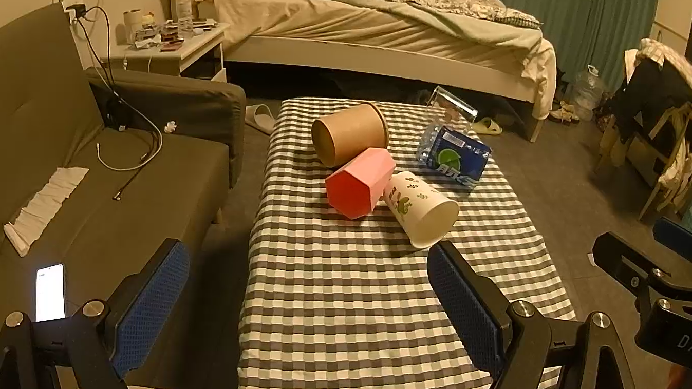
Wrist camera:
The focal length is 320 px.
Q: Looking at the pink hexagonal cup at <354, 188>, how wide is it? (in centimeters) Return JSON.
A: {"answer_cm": 5.9}
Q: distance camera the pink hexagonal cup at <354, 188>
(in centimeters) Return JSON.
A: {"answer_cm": 36.8}
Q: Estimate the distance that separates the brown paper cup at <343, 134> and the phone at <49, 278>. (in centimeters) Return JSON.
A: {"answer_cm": 63.0}
